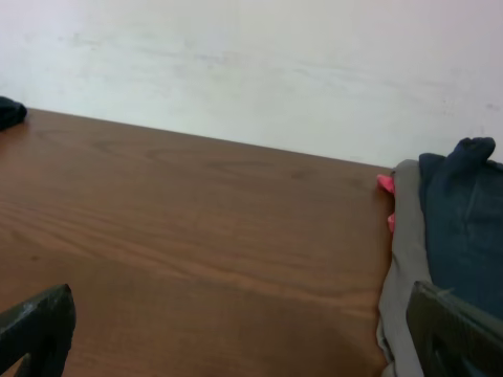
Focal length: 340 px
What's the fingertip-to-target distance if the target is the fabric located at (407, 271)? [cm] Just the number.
28.4

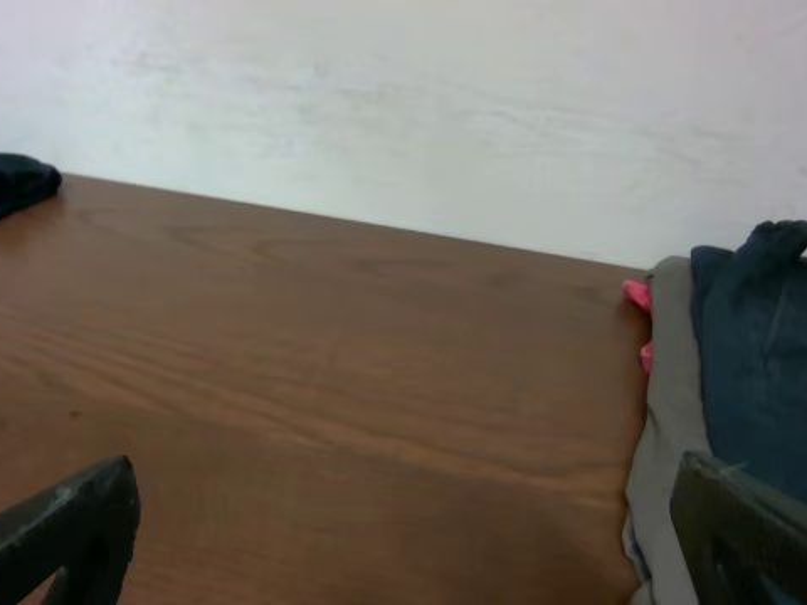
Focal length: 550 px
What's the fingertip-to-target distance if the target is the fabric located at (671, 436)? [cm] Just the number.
28.4

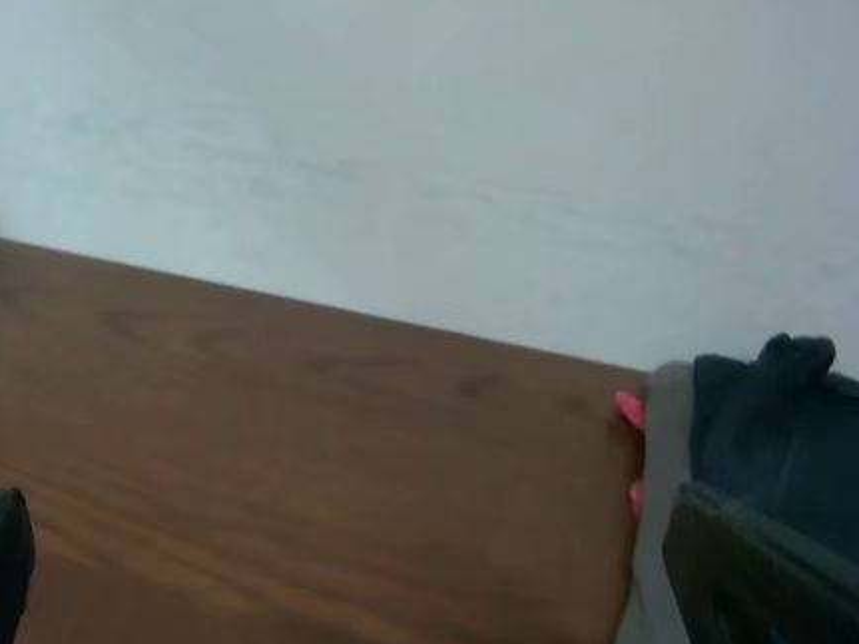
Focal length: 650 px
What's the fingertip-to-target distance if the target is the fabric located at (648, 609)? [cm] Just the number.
32.9

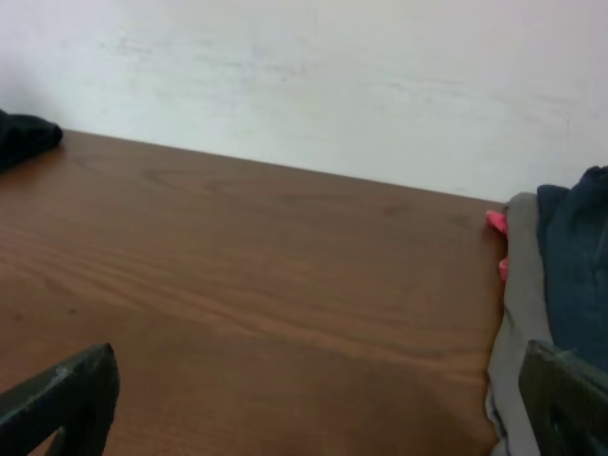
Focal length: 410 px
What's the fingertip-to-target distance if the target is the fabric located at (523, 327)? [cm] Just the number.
28.6

